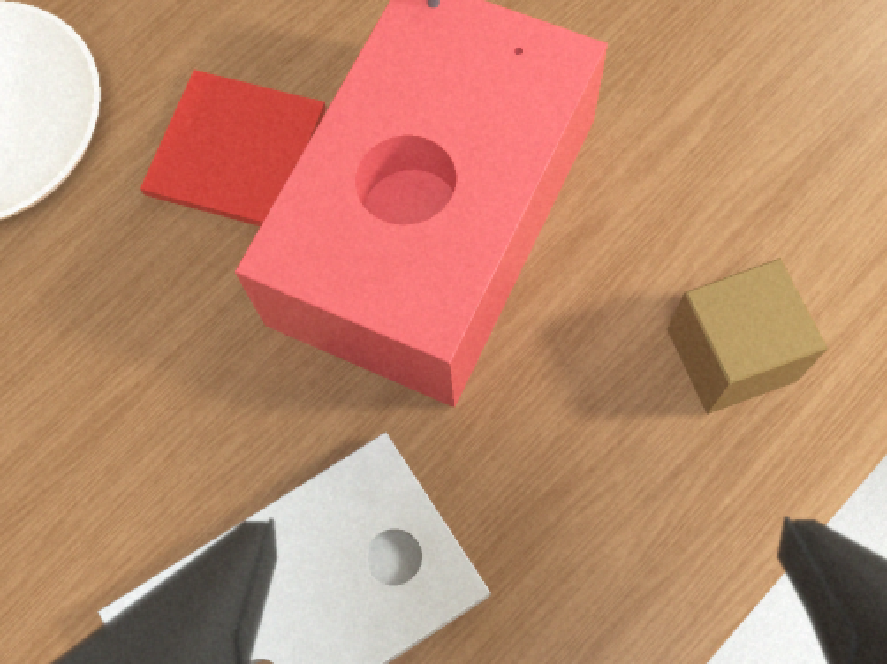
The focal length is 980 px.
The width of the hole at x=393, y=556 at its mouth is 1 in.
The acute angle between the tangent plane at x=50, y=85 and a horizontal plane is 30 degrees.
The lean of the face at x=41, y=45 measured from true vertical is 41 degrees.
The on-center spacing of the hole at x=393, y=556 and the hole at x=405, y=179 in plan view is 6 in.
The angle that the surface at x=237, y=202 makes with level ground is 0 degrees.
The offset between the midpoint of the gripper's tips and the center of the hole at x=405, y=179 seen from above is 8 in.
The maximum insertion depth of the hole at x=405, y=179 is 1 in.
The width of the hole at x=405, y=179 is 2 in.
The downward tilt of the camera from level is 68 degrees.
